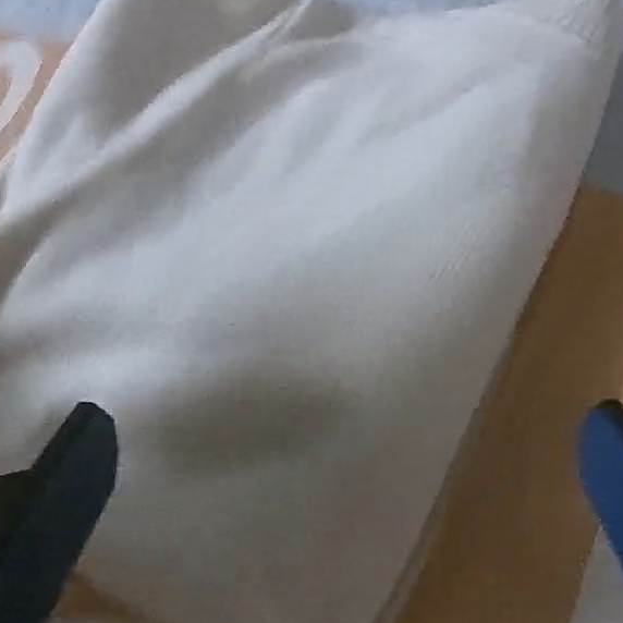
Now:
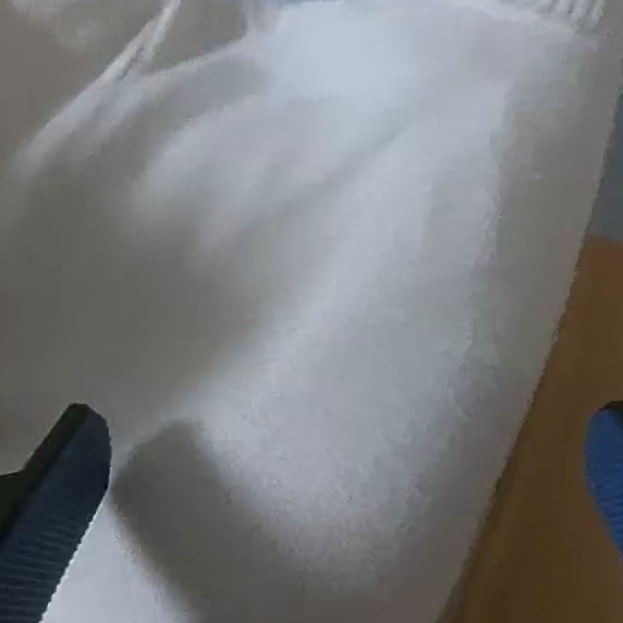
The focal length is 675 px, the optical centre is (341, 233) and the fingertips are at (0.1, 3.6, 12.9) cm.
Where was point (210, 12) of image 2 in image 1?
[332, 9]
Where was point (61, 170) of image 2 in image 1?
[199, 104]
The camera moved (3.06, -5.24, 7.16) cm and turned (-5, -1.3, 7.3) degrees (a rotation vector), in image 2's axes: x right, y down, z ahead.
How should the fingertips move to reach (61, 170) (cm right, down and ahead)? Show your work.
Same point in image 1: (199, 104)
Lens distortion: too large to triangulate
Estimated depth ≈ 16.3 cm
Right of the camera ≈ -7.2 cm
Down from the camera ≈ -1.6 cm
From the fingertips = (right, down, depth) - fingertips = (-7.2, -1.6, 16.3) - (0.1, 3.6, 12.9) = (-7.3, -5.2, 3.4) cm
Is that point where the fingertips would close? no
